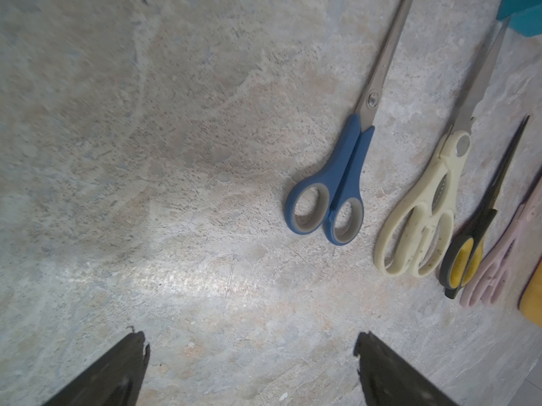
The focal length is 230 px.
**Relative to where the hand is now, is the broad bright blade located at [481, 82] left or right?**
Hmm, right.

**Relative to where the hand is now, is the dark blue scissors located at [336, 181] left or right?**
Hmm, right.

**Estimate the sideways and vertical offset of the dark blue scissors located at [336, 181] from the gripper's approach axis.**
The in-plane displacement from the gripper axis to the dark blue scissors located at [336, 181] amounts to 0.054 metres right and 0.039 metres up.

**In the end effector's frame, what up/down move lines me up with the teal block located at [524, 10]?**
The up/down offset of the teal block located at [524, 10] from the tool axis, in the gripper frame, is 0.133 metres up.

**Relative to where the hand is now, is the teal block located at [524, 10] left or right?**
Hmm, right.

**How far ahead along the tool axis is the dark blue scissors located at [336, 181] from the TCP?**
The dark blue scissors located at [336, 181] is 0.077 metres ahead.

